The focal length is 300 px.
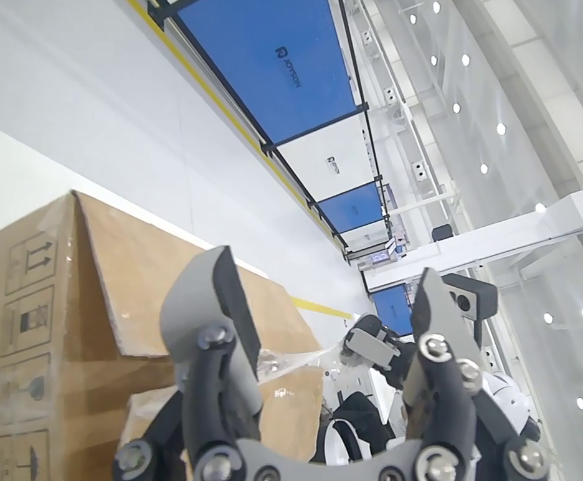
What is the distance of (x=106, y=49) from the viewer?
1479mm

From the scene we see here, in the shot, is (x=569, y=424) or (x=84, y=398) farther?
(x=569, y=424)

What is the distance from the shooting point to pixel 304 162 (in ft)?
11.305

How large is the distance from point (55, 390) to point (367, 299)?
6.407 metres

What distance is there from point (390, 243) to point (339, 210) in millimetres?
1770

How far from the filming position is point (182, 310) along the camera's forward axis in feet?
0.304

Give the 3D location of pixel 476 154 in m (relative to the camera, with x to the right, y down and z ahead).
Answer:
(4.060, -1.913, 6.232)

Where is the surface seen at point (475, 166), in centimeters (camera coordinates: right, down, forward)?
(404.9, -165.8, 624.5)

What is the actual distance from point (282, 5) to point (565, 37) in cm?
527.3

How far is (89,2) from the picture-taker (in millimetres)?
1463

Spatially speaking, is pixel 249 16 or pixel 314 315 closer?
pixel 249 16

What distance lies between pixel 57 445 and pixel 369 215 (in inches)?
191.16

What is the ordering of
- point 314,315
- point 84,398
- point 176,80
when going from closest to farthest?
point 84,398
point 176,80
point 314,315

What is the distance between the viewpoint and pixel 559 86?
439.7 cm

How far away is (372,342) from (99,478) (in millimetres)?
218

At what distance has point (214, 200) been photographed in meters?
1.949

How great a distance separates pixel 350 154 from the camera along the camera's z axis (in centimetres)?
345.0

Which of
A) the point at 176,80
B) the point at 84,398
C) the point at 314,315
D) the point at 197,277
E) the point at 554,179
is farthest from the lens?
the point at 554,179

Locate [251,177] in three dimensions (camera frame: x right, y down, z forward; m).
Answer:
(-0.326, -0.520, 2.613)

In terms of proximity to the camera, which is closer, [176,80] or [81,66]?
[81,66]

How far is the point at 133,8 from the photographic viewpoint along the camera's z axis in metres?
1.786

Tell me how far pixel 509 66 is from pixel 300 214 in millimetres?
5029

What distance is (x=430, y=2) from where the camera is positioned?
20.370ft
